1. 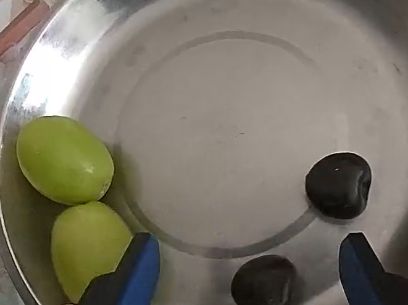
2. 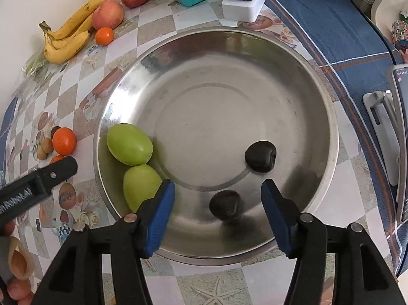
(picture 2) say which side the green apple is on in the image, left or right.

left

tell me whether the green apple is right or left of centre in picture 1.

left

